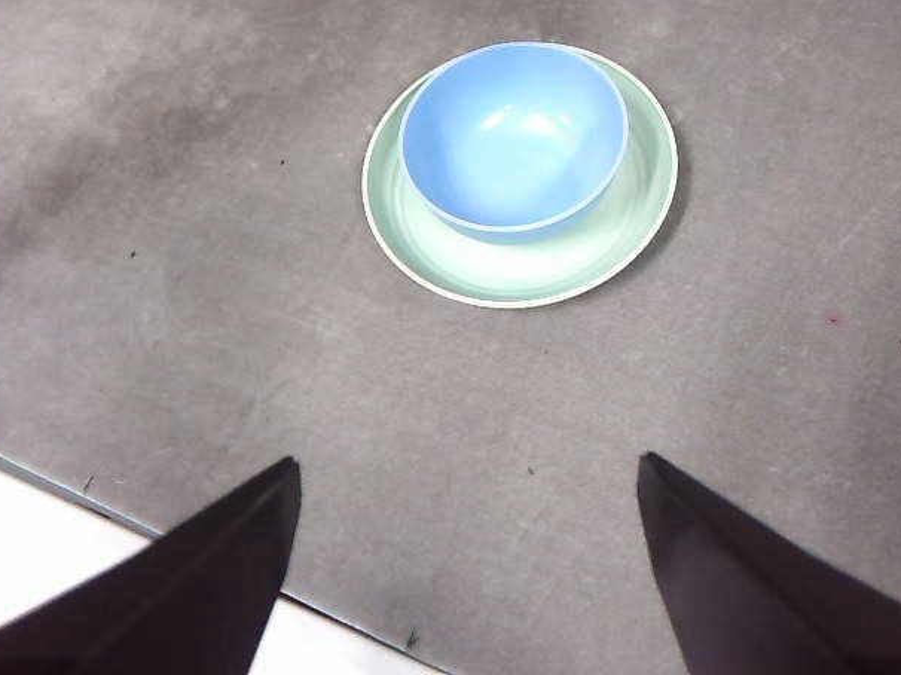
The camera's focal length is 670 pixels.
1. How should the TCP move vertically in its camera image, up or down, to point straight at the blue bowl at (513, 136)?
up
2. From the camera, how far is the blue bowl at (513, 136)? (in metres)
0.468 m
3. Checking: how far is the green plate at (556, 266) from my camera right now? (in metres)
0.422 m
4. gripper to the blue bowl at (513, 136): go left or go right?
right
